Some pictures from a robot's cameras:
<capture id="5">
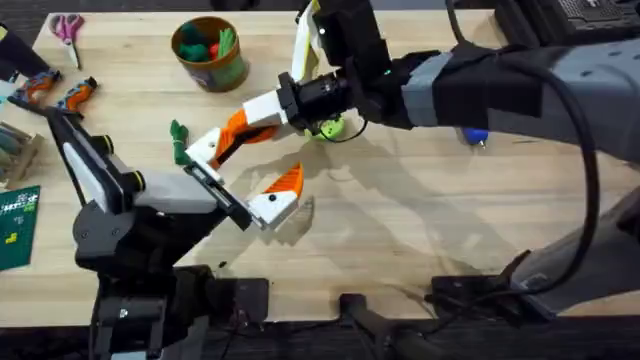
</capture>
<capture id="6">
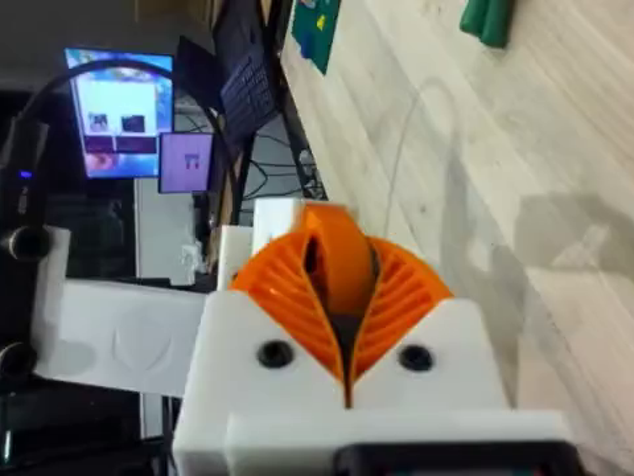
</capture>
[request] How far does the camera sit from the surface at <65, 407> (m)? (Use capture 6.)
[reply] Somewhere near 2.73 meters.
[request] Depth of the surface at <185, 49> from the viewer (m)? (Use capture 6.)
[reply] 1.71 meters or so.
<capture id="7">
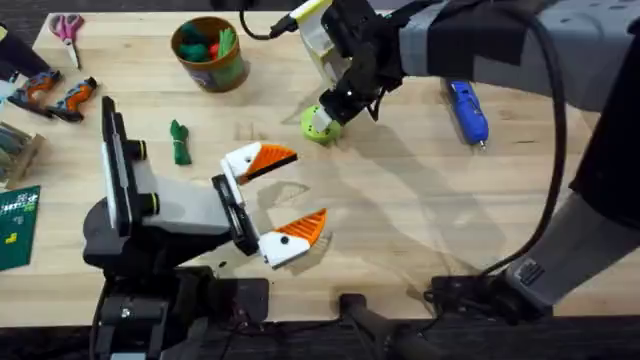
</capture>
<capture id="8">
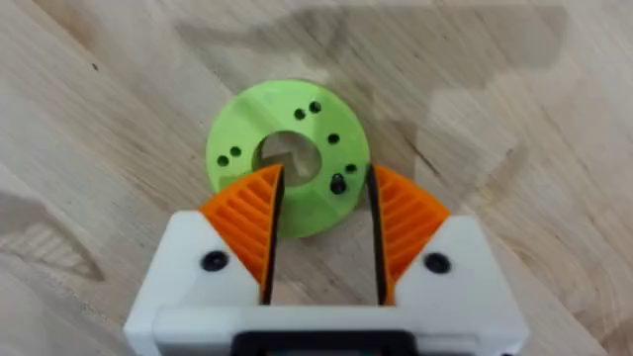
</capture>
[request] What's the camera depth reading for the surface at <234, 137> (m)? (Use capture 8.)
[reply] Somewhere near 0.20 meters.
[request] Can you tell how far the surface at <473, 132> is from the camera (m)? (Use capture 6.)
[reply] Depth: 0.35 meters.
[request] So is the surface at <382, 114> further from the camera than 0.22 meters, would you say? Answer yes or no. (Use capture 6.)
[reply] Yes
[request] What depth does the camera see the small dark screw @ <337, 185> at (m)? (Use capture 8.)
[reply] 0.20 meters, roughly.
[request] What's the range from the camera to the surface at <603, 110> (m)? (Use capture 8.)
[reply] It's about 0.21 meters away.
